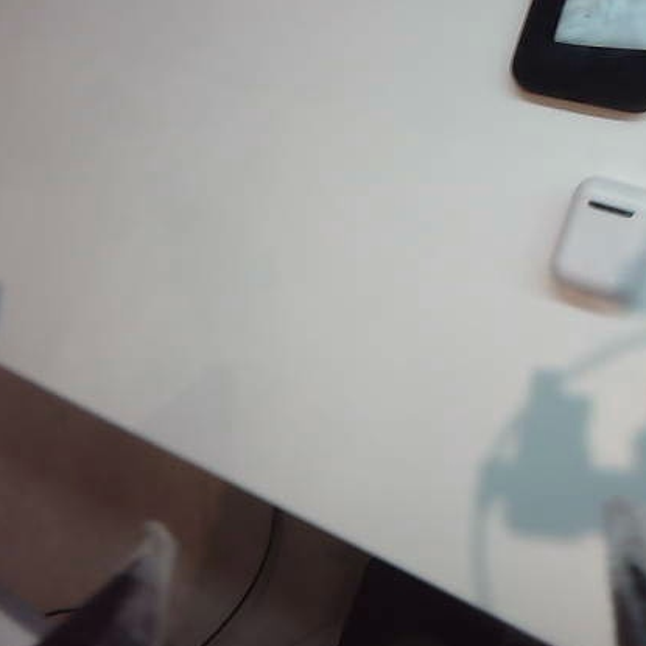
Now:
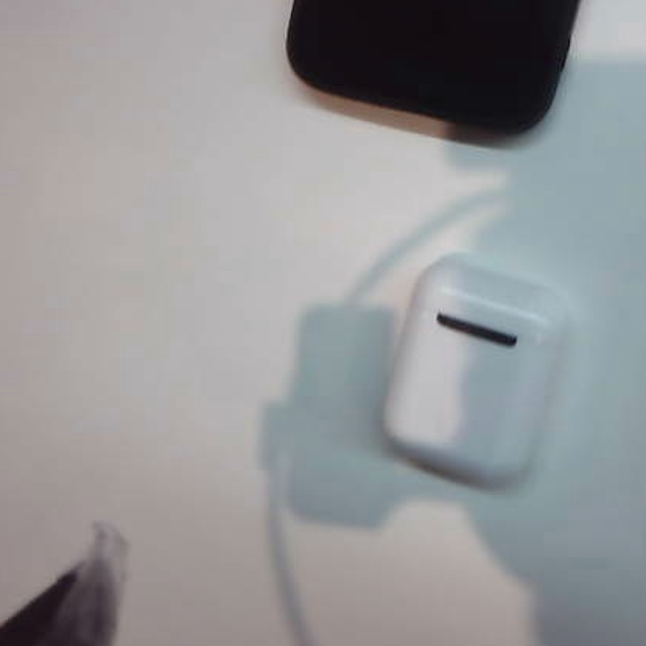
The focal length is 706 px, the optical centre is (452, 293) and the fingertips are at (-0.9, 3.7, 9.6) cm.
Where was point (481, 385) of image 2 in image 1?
[612, 237]
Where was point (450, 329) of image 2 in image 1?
[596, 208]
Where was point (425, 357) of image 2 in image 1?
[580, 223]
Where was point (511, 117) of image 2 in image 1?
[637, 106]
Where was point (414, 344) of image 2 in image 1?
[574, 217]
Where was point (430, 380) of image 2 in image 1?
[582, 236]
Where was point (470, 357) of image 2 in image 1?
[607, 222]
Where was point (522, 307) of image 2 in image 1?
[638, 199]
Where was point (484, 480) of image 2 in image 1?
[609, 296]
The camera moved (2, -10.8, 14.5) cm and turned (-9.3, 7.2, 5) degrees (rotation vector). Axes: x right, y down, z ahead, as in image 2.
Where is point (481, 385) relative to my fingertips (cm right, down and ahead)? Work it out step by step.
Match in image 1: (612, 237)
Lens distortion: small
With the camera's turn undone = (612, 237) rotated by (9.3, -7.2, -5) degrees = (513, 111)
Disparity in y = 111 - 385 = -274 px
Pixels from centre = 111 - 293 = -182 px
Depth = (focal length * move down - pixels from centre * move ahead) / disparity = (706 * (-10.8) - (-182) * 14.5) / (-274) = (-7624.8 - (-2639)) / (-274) = -4985.8 / (-274) = 18.2 cm
Right of the camera = (x - centre x) * depth / focal length = (481 - 452) * 18.2 / 706 = 0.7 cm
Down from the camera = (y - centre y) * depth / focal length = (385 - 293) * 18.2 / 706 = 2.4 cm
Offset = (right, down, depth) - fingertips = (0.7, 2.4, 18.2) - (-0.9, 3.7, 9.6) = (1.6, -1.3, 8.6) cm
Would the fingertips close on that exact spot? no
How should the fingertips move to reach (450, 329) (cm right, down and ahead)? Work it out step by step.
Match in image 1: (596, 208)
Lens distortion: small
With the camera's turn undone = (596, 208) rotated by (9.3, -7.2, -5) degrees = (496, 82)
Disparity in y = 82 - 329 = -247 px
Pixels from centre = 82 - 293 = -211 px
Depth = (focal length * move down - pixels from centre * move ahead) / disparity = (706 * (-10.8) - (-211) * 14.5) / (-247) = (-7624.8 - (-3059.5)) / (-247) = -4565.3 / (-247) = 18.5 cm
Right of the camera = (x - centre x) * depth / focal length = (450 - 452) * 18.5 / 706 = -0.1 cm
Down from the camera = (y - centre y) * depth / focal length = (329 - 293) * 18.5 / 706 = 0.9 cm
Offset = (right, down, depth) - fingertips = (-0.1, 0.9, 18.5) - (-0.9, 3.7, 9.6) = (0.8, -2.8, 8.9) cm
Would the fingertips close on that exact spot? no
